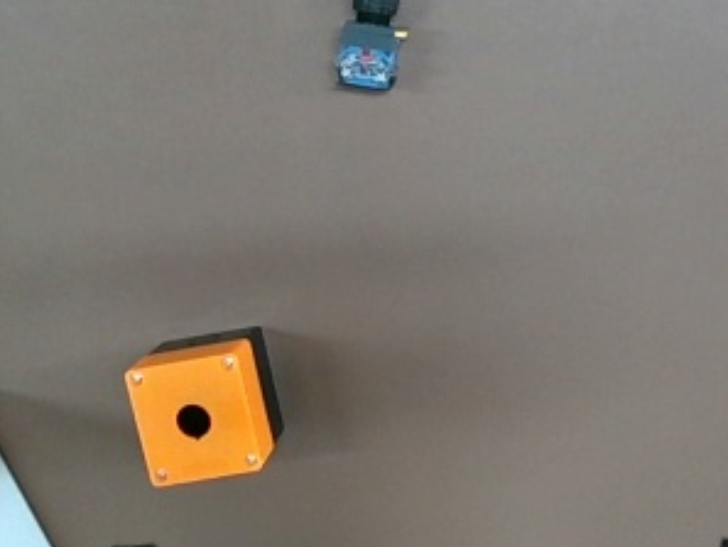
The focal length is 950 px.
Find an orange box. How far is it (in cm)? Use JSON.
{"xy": [207, 410], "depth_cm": 58.3}
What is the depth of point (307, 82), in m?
0.615
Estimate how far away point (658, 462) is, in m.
0.653
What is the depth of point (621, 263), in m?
0.630
